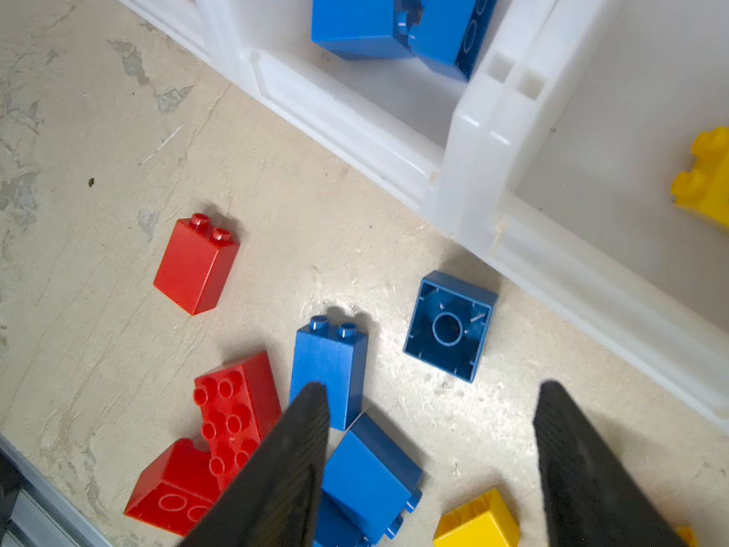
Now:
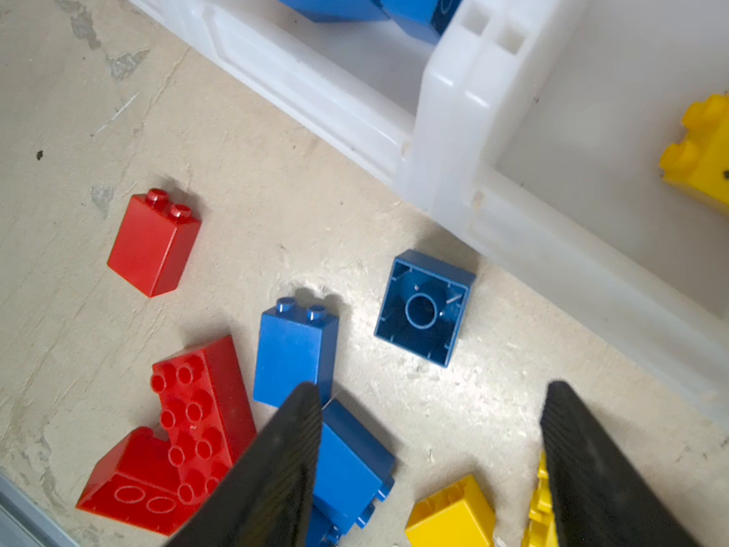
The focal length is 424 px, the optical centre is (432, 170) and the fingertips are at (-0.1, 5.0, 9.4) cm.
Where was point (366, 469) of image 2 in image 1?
[395, 480]
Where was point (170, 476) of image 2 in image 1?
[210, 485]
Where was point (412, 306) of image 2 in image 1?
[438, 325]
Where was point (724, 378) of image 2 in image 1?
out of view
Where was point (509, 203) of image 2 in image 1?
[529, 228]
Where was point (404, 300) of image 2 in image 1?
[431, 319]
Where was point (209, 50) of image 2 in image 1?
[252, 88]
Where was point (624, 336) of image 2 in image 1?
[640, 354]
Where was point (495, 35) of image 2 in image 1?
[516, 82]
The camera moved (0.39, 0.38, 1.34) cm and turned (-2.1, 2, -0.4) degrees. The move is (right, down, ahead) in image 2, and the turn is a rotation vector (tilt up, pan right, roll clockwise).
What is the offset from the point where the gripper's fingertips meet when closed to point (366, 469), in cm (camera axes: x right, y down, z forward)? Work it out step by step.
Same point in image 1: (395, 480)
Lens distortion: small
Corrected for the turn = (395, 480) rotated by (2.1, -2, 0.4) degrees = (379, 458)
Shift in x = 379 - 366 = 13 px
Pixels from centre = 379 - 432 = -53 px
Depth = (focal length × move right - pixels from centre × move ahead) / shift = (424 × 0.39 - (-53) × 1.34) / 13 = (165.36 - (-71.02)) / 13 = 236.38 / 13 = 18.2 cm
Right of the camera ≈ -2.9 cm
Down from the camera ≈ 12.0 cm
Offset = (right, down, depth) - fingertips = (-2.9, 12.0, 18.2) - (-0.1, 5.0, 9.4) = (-2.8, 7.0, 8.8) cm
Between the fingers? no
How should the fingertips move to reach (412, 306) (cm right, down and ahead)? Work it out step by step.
Same point in image 1: (438, 325)
Lens distortion: small
Corrected for the turn = (438, 325) rotated by (2.1, -2, 0.4) degrees = (422, 308)
Shift in x = 422 - 412 = 10 px
Pixels from centre = 422 - 432 = -10 px
Depth = (focal length × move right - pixels from centre × move ahead) / shift = (424 × 0.39 - (-10) × 1.34) / 10 = (165.36 - (-13.4)) / 10 = 178.76 / 10 = 17.9 cm
Right of the camera ≈ -0.9 cm
Down from the camera ≈ 5.4 cm
Offset = (right, down, depth) - fingertips = (-0.9, 5.4, 17.9) - (-0.1, 5.0, 9.4) = (-0.8, 0.4, 8.5) cm
Between the fingers? no
